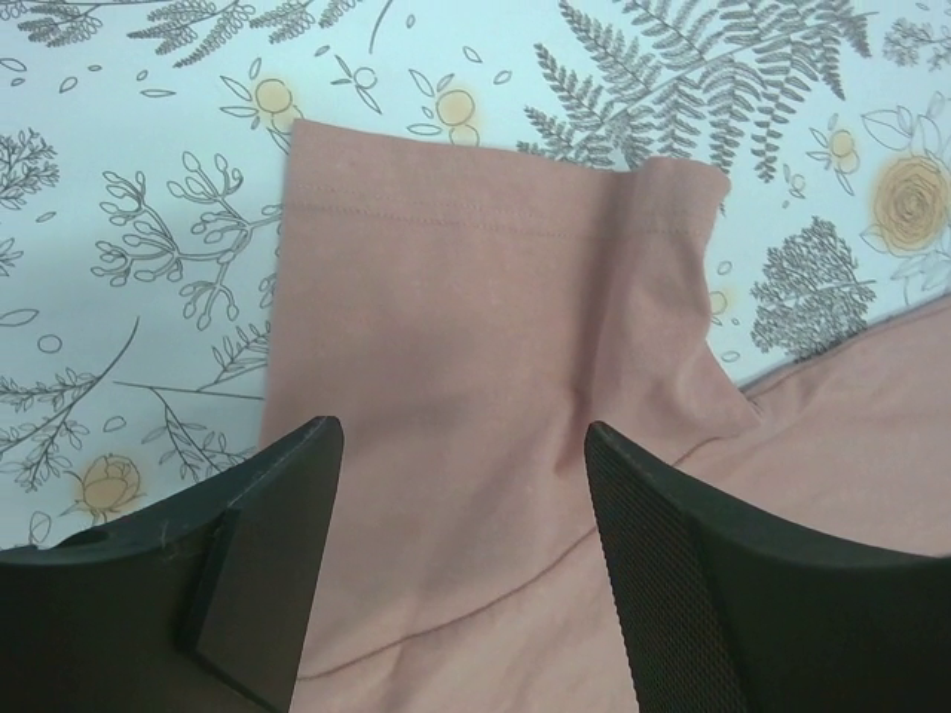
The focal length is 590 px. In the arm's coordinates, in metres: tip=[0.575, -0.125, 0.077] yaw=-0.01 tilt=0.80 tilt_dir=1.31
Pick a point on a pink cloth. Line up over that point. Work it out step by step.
Pink cloth: pixel (480, 303)
Where the gripper would land: (421, 397)
Gap right in the picture ~ 0.022 m
Gap up in the picture ~ 0.032 m
Picture right, in the arm's axes = (cos(yaw), sin(yaw)) = (cos(-0.01), sin(-0.01)) = (1.000, -0.010)
Picture up, in the arm's axes = (-sin(yaw), cos(yaw)) = (0.010, 1.000)
Move = gap right * picture right + gap up * picture up = 0.022 * (1.000, -0.010) + 0.032 * (0.010, 1.000) = (0.022, 0.032) m
Goal = tip + move = (0.575, -0.125) + (0.022, 0.032) = (0.597, -0.093) m
Distance to move = sqrt(0.022**2 + 0.032**2) = 0.039 m
Lined up before the move (within 0.02 m)? 0.039 >= 0.02, so no
